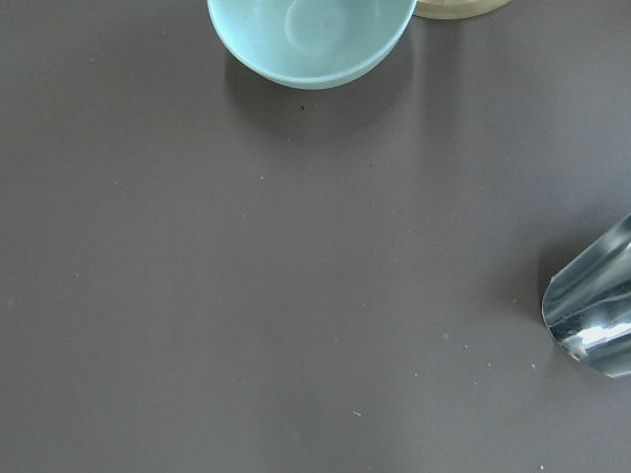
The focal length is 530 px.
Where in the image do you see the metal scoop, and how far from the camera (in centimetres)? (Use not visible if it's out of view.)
(x=629, y=298), 31.7 centimetres

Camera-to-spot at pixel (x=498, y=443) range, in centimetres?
Roughly 33.7 centimetres.

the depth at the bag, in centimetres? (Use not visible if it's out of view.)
not visible

